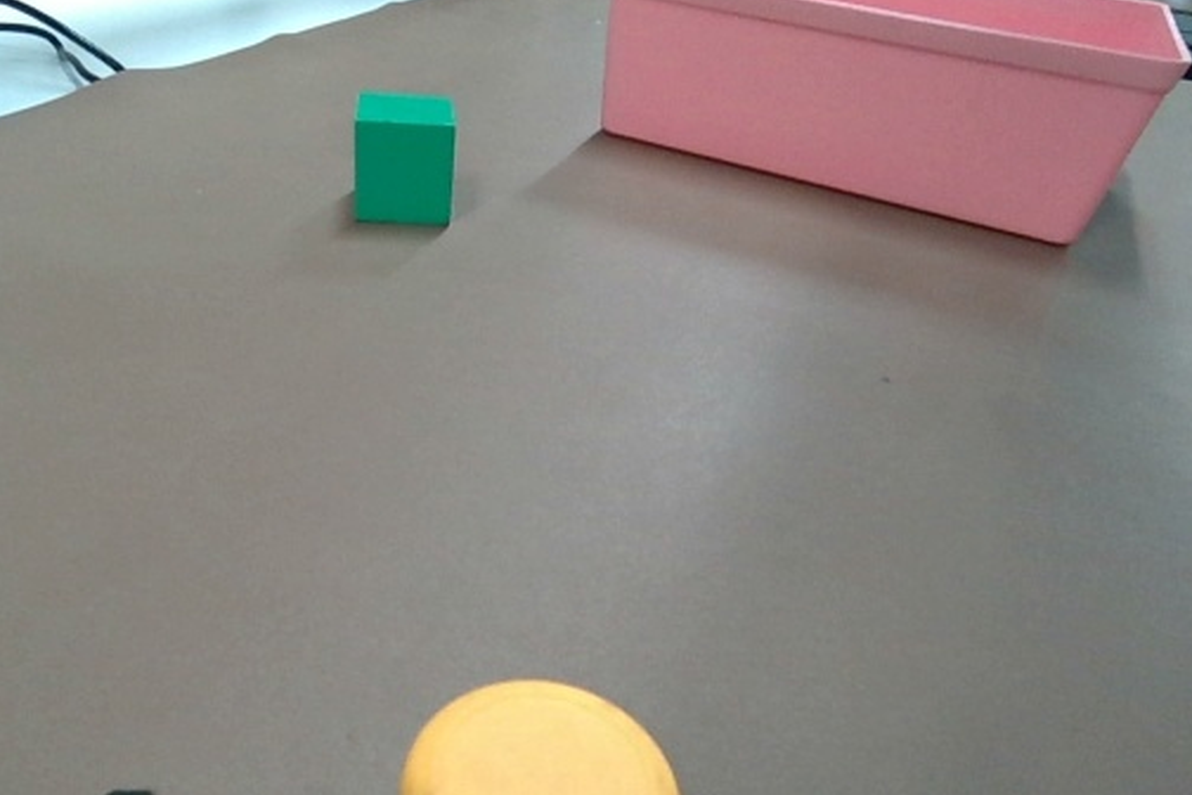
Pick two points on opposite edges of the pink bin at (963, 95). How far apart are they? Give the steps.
Actual size ≈ 29.8 cm
Edge pixels: (608, 44), (1143, 128)
Size in the image = sqrt((1143 - 608)^2 + (128 - 44)^2) = 542 px
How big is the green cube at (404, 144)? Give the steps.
Actual size ≈ 6.2 cm
Edge pixels: (400, 220), (407, 95)
Size in the image = sqrt((407 - 400)^2 + (220 - 95)^2) = 125 px
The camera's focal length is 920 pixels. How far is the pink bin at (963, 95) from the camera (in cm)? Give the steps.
Depth = focal length * actual size / size in the image = 920 * 29.8 / 542 = 50.6 cm
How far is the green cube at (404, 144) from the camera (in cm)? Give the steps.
Depth = focal length * actual size / size in the image = 920 * 6.2 / 125 = 45.6 cm
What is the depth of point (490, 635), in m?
0.248
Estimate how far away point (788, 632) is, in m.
0.259
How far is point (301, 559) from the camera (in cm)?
26.4
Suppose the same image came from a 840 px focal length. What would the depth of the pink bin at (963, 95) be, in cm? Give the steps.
Depth = focal length * actual size / size in the image = 840 * 29.8 / 542 = 46.2 cm
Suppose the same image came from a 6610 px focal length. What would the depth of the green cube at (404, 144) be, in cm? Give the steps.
Depth = focal length * actual size / size in the image = 6610 * 6.2 / 125 = 327.9 cm
